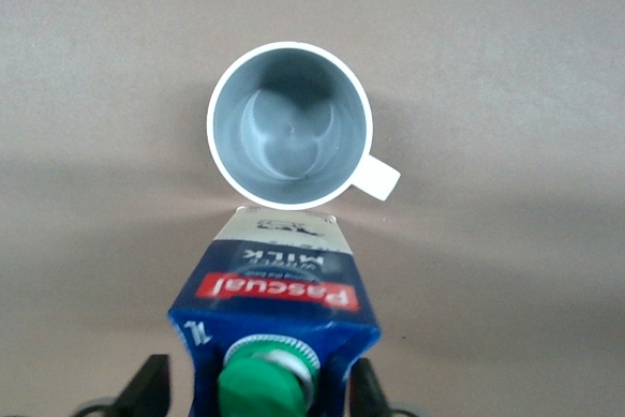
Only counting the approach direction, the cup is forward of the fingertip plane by 143 mm.
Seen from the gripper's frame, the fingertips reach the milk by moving 6 mm to the right, 38 mm up and 26 mm back.
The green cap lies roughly 38 mm from the fingertips.
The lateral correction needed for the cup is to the right.
